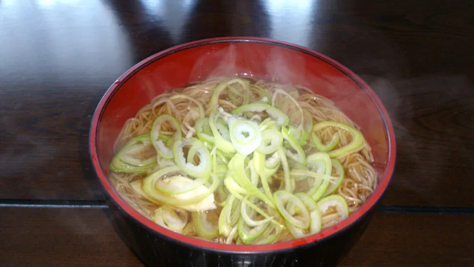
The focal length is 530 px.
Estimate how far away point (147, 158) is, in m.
0.330
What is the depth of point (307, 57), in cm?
35.1
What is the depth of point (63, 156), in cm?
35.4
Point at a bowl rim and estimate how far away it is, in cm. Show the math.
Pixel: (244, 248)
Edge pixels: (88, 143), (393, 166)
Size in pixels = sqrt((393 - 88)**2 + (166 - 143)**2) = 306 px
True size ~ 15.0 cm
Depth = focal length * true size / size in pixels = 530 * 15.0 / 306 = 26.0 cm
